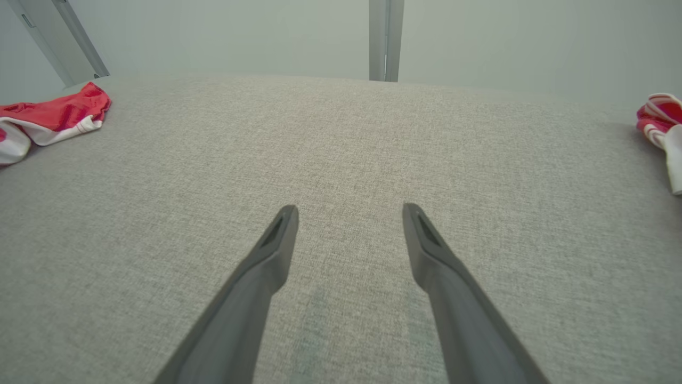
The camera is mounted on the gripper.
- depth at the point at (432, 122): 0.240m
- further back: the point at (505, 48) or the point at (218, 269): The point at (505, 48)
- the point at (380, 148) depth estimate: 0.216m
